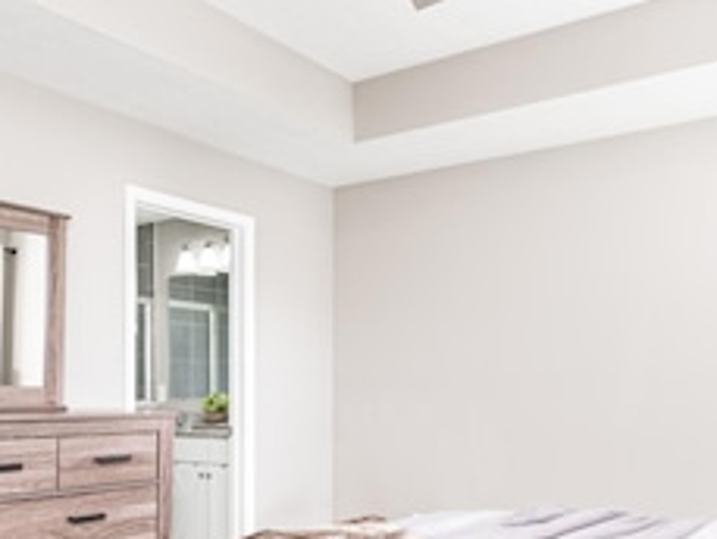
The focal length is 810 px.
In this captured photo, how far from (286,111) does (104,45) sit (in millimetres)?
882

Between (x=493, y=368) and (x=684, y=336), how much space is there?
0.98 meters

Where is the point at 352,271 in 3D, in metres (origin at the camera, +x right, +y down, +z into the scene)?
(-0.03, 0.05, 4.82)

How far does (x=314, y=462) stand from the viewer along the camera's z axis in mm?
4630

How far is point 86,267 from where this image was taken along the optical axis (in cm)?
360

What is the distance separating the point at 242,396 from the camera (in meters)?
4.31

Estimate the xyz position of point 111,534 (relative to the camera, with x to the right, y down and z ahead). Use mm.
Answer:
(-953, 1039, 3058)

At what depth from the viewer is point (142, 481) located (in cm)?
322

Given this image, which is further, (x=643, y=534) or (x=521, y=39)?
(x=521, y=39)

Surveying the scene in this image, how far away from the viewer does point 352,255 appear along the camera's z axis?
484cm

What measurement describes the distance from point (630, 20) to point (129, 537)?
287 cm

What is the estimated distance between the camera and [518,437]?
407 cm

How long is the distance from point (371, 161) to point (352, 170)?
0.22 metres

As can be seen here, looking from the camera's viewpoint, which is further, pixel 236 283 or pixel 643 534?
pixel 236 283

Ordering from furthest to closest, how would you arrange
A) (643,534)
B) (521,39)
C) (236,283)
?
(236,283) → (521,39) → (643,534)

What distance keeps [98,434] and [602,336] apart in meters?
2.35

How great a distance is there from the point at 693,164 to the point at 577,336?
0.95m

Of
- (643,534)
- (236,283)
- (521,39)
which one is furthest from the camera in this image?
(236,283)

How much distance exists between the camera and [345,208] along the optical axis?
492 centimetres

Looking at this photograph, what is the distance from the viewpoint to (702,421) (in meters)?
3.57

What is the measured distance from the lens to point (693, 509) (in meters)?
3.53

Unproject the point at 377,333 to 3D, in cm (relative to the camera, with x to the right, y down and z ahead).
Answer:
(12, 40, 467)
